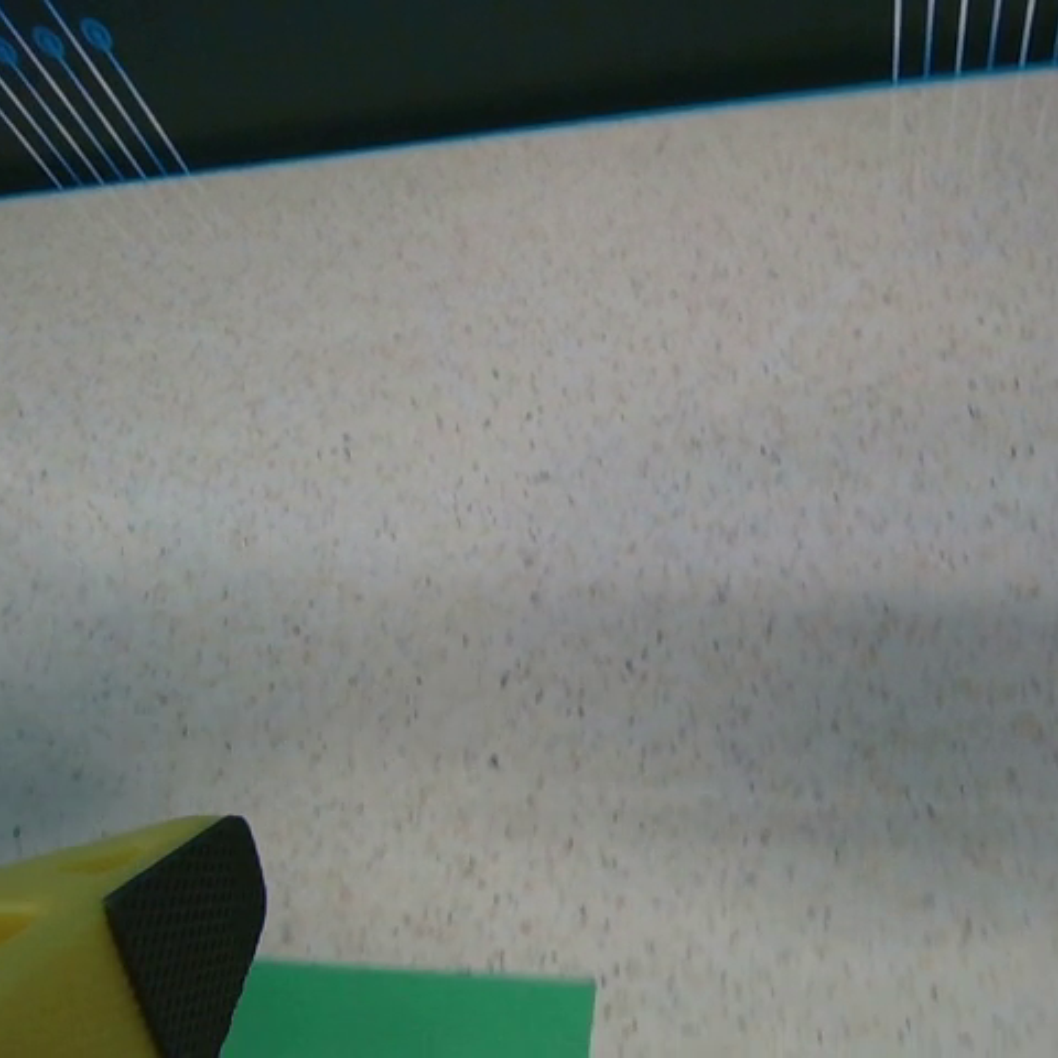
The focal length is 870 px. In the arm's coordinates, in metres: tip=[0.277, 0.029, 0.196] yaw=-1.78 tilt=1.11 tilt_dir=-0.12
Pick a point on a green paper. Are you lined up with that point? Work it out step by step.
Green paper: pixel (300, 1008)
Spot straight below the gripper: (786, 1052)
Gap right in the picture ≈ -0.151 m
Gap up in the picture ≈ 0.015 m
Picture right, in the arm's axes = (cos(yaw), sin(yaw)) = (cos(-1.78), sin(-1.78)) = (-0.208, -0.978)
Picture up, in the arm's axes = (-sin(yaw), cos(yaw)) = (0.978, -0.208)
Move = gap right × picture right + gap up × picture up = -0.151 × (-0.208, -0.978) + 0.015 × (0.978, -0.208) = (0.046, 0.145) m
Goal = tip + move = (0.277, 0.029) + (0.046, 0.145) = (0.323, 0.174) m
Distance to move = √(0.046² + 0.145²) = 0.152 m
Lined up (within 0.02 m)? 0.152 ≥ 0.02, so no
